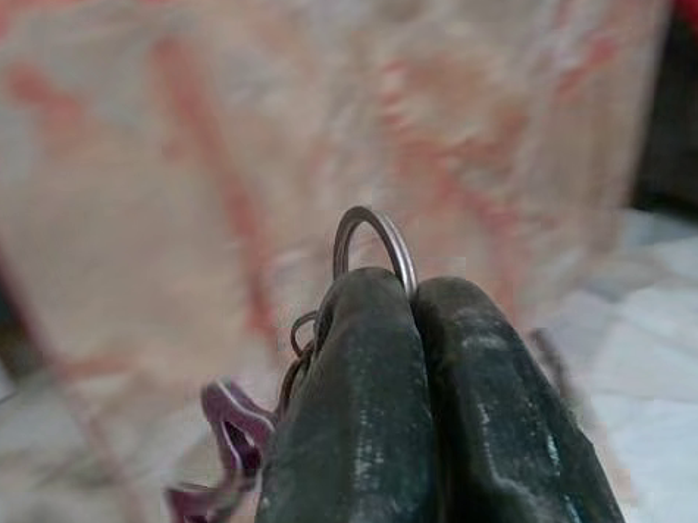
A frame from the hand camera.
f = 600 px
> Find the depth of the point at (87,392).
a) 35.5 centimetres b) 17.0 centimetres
a)
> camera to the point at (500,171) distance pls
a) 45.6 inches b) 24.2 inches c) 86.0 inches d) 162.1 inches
b)
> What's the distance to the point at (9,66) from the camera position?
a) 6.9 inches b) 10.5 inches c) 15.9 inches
b)
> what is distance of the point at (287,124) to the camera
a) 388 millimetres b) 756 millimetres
a)
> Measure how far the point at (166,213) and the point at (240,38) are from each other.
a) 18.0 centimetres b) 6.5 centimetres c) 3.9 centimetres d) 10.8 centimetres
d)
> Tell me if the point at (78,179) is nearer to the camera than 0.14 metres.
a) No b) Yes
a)
